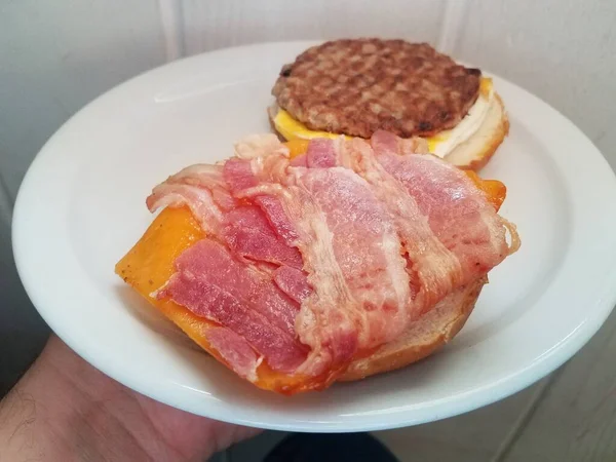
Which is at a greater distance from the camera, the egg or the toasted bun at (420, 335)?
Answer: egg
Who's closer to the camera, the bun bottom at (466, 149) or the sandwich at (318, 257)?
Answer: sandwich
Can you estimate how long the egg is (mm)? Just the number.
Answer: 92
